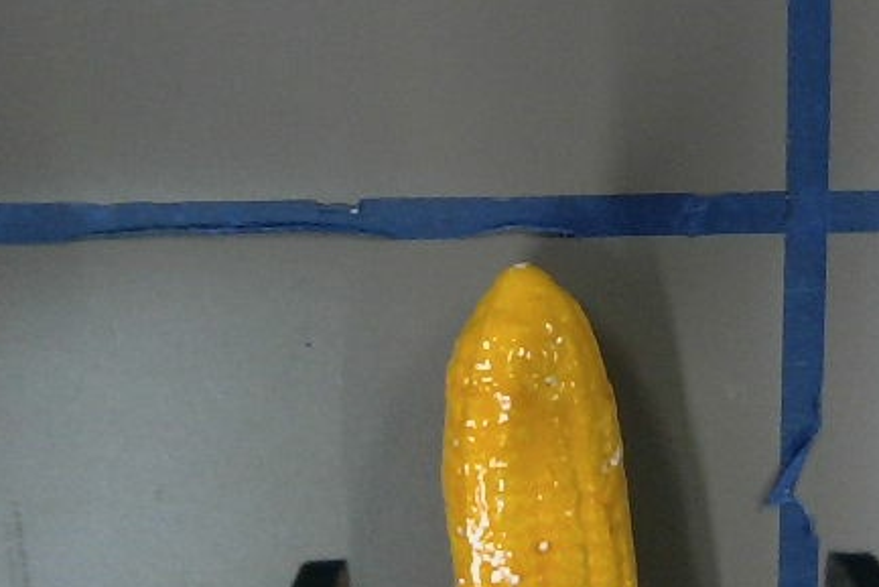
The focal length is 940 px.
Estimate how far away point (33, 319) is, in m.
0.222
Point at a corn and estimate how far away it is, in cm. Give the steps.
Location: (549, 518)
Edge pixels: (447, 516), (627, 498)
Size in the image = √((627 - 447)² + (516 - 498)²) = 181 px
Real size ≈ 3.9 cm
Depth = focal length × real size / size in the image = 940 × 3.9 / 181 = 20.3 cm
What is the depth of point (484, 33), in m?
0.213
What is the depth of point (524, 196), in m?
0.219
